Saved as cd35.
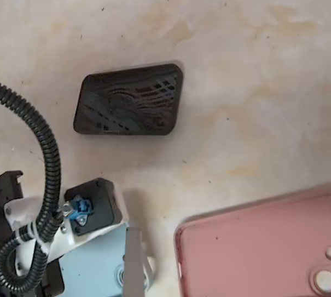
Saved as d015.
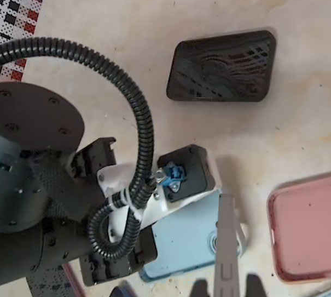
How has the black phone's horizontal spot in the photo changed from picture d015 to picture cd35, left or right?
Left.
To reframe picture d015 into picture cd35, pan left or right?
Right.
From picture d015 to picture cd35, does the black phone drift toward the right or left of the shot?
Left.
